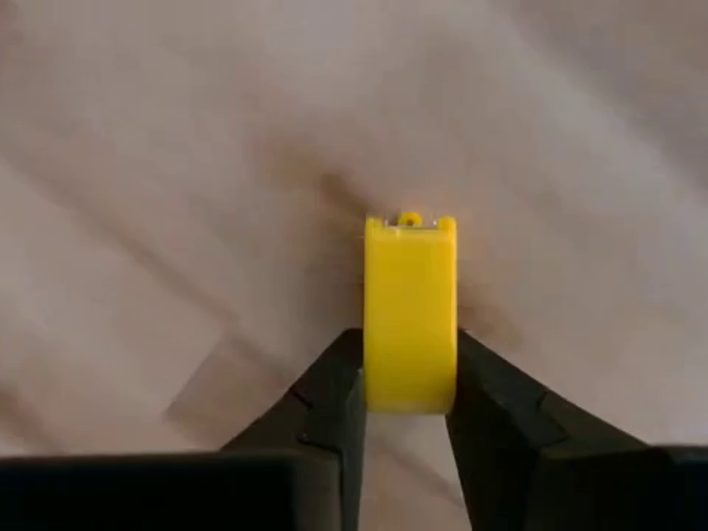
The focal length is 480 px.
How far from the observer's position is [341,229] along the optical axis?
0.111 m

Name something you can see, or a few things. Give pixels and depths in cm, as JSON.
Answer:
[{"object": "small yellow stapler", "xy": [409, 311], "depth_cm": 9.2}]

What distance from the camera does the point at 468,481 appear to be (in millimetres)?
85

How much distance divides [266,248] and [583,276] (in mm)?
73

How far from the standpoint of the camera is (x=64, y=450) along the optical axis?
0.158 meters

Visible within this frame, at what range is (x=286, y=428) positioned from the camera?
6.5 cm

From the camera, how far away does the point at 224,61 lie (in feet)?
0.340

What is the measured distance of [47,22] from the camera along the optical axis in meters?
0.109

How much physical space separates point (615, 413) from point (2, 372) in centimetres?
17.7

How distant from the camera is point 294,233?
114 millimetres

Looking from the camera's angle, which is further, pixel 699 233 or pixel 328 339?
pixel 328 339

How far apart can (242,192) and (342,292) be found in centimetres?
3.4

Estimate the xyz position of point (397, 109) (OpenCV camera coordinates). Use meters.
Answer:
(0.009, -0.032, 0.100)

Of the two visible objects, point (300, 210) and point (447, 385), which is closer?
point (447, 385)

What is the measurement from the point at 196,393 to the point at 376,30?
0.106 meters

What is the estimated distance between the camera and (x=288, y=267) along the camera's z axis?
11.7 cm

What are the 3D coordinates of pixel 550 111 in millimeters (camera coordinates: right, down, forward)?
(39, -30, 94)
